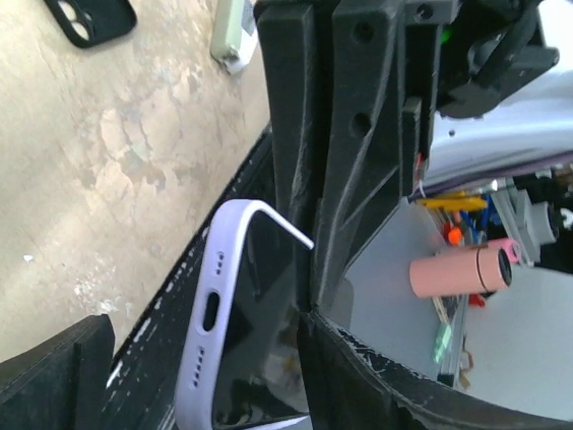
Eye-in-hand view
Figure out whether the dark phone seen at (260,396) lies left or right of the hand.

Right

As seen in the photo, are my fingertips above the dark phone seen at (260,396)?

Yes

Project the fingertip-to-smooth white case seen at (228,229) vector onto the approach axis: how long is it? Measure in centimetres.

0.8 centimetres

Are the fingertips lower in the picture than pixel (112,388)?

No

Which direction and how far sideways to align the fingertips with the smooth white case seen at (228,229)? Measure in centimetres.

Right 0.7 centimetres

